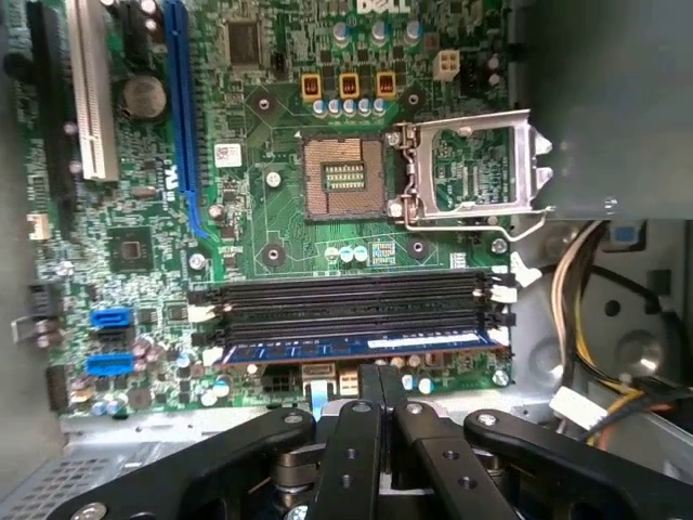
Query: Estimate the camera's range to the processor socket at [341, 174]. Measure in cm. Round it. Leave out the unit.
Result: 22
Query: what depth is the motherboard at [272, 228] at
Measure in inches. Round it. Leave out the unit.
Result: 9
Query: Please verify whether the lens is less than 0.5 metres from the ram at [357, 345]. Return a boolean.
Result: true
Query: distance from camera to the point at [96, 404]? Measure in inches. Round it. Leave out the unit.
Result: 9
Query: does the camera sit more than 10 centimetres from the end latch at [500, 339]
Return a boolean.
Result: true
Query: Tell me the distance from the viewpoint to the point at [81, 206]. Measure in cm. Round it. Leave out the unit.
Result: 21
